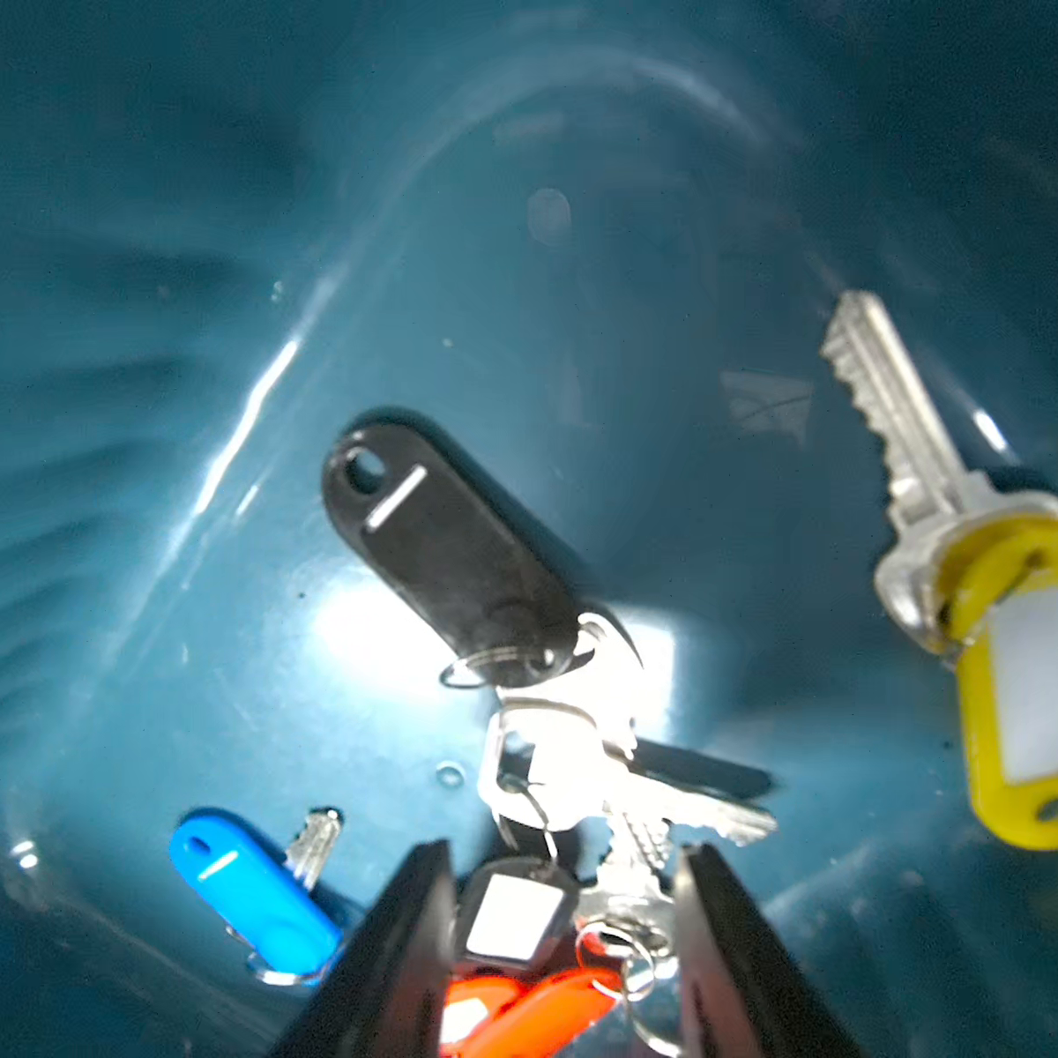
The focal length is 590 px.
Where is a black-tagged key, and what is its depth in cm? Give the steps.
Position in the image: (407, 512)
Edges: (337, 443), (555, 674)
Apparent span = √((555 - 337)² + (674 - 443)²) = 318 px
True span ≈ 5.1 cm
Distance = focal length · true span / apparent span = 590 · 5.1 / 318 = 9.5 cm
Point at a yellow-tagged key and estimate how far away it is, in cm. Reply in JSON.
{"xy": [1042, 597], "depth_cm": 8.3}
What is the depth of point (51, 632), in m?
0.107
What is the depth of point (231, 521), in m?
0.105
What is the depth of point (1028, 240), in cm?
7.2
